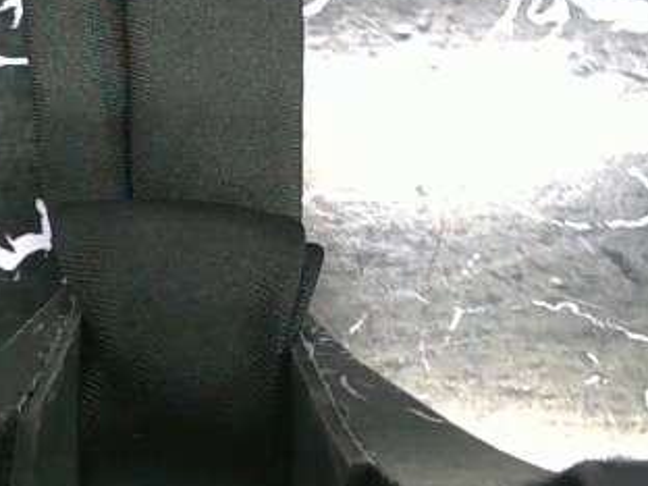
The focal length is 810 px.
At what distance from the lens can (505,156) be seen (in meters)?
0.158

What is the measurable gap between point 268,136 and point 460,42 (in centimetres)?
4.0

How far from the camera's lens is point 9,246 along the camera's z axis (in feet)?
0.483

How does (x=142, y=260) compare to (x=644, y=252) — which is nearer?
(x=142, y=260)

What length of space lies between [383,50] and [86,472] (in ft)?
0.301

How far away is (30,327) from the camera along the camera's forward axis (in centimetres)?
11.8

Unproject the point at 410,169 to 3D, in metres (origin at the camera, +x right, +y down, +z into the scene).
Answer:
(0.016, -0.014, 0.156)

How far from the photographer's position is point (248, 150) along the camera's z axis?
0.146 metres

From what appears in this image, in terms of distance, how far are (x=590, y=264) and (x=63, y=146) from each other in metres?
0.101

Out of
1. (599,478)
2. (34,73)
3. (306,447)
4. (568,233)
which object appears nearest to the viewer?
(599,478)

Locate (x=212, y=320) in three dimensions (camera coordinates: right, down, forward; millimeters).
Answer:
(-18, 12, 126)

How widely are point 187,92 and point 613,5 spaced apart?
8.1 centimetres

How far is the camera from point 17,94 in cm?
14.5

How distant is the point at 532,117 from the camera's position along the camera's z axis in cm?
15.8

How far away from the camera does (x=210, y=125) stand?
0.472 feet

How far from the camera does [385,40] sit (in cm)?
15.3

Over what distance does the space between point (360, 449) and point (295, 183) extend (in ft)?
0.241

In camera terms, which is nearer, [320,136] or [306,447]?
[306,447]

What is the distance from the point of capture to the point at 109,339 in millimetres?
126

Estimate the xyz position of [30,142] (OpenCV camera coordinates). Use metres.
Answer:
(-0.055, -0.019, 0.146)

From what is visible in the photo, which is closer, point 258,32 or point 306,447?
point 306,447

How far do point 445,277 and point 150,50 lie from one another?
6.9cm

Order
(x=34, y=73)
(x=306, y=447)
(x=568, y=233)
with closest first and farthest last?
(x=306, y=447) < (x=34, y=73) < (x=568, y=233)
